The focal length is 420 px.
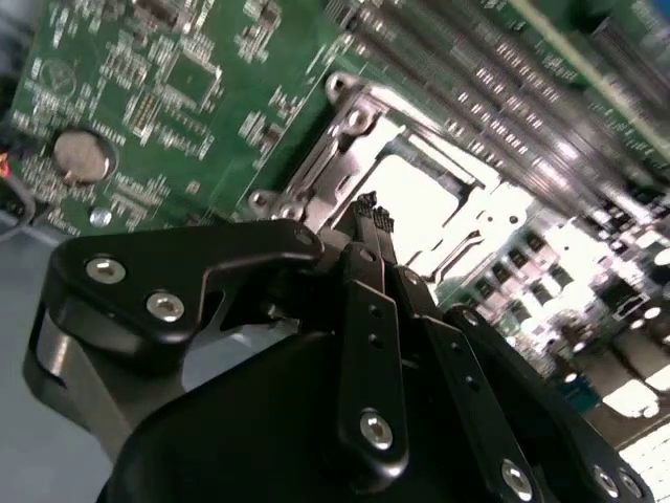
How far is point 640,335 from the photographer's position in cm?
20.5

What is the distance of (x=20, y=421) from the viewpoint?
0.750ft

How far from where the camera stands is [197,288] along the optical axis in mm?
79

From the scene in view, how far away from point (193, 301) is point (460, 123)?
0.408 ft

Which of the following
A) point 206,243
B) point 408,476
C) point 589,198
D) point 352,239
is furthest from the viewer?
point 589,198

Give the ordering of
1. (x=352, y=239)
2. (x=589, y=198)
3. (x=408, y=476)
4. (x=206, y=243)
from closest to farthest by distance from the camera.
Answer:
(x=408, y=476) < (x=206, y=243) < (x=352, y=239) < (x=589, y=198)

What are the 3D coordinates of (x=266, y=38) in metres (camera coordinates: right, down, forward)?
(-0.024, -0.074, 0.144)

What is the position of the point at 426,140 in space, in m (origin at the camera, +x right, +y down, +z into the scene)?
(0.036, -0.042, 0.160)

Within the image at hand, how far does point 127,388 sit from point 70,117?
134 millimetres

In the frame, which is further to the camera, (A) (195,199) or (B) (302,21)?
(A) (195,199)

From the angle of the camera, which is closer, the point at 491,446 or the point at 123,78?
the point at 491,446

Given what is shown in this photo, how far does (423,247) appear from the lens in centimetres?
17.9

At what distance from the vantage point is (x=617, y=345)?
0.212 m

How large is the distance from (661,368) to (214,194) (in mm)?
217

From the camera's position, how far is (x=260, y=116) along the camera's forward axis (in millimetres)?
158

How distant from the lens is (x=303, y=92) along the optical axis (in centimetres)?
15.3

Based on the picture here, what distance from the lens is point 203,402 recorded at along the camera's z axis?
6.3 centimetres

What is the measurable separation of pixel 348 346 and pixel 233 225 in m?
0.044

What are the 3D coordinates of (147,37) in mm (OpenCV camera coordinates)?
(-65, -74, 144)

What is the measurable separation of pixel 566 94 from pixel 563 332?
4.73 inches

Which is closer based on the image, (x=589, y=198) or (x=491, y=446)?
(x=491, y=446)

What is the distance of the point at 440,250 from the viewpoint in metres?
0.181

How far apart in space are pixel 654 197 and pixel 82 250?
19.7 cm
